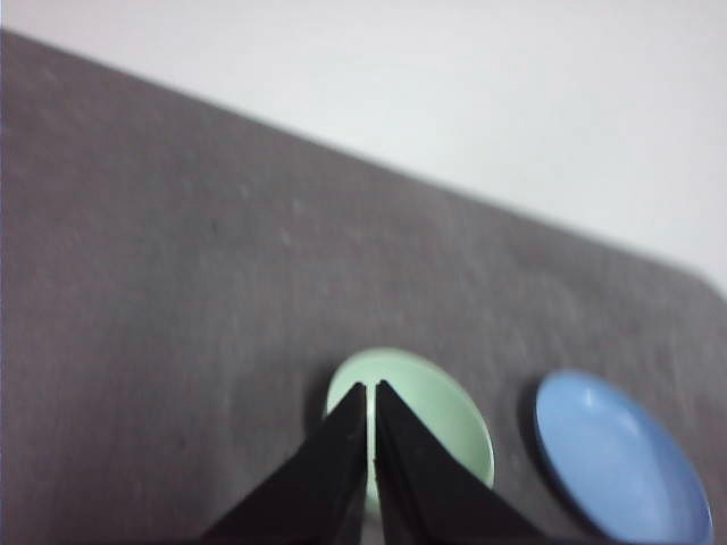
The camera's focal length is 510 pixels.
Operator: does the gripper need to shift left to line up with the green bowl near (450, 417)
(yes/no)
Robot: No.
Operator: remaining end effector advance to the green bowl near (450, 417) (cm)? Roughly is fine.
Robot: 25
